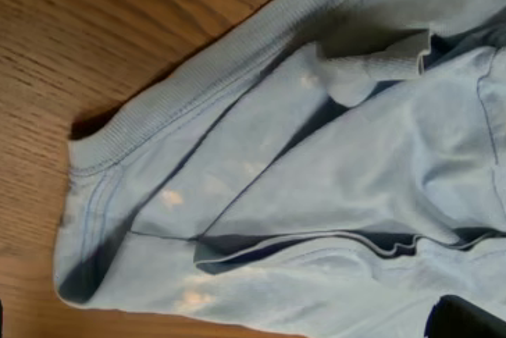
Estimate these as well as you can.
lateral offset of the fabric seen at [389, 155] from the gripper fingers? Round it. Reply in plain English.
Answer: 3 inches right or so.
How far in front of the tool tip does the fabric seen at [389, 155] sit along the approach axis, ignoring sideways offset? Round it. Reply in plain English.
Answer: Around 5 inches to go.
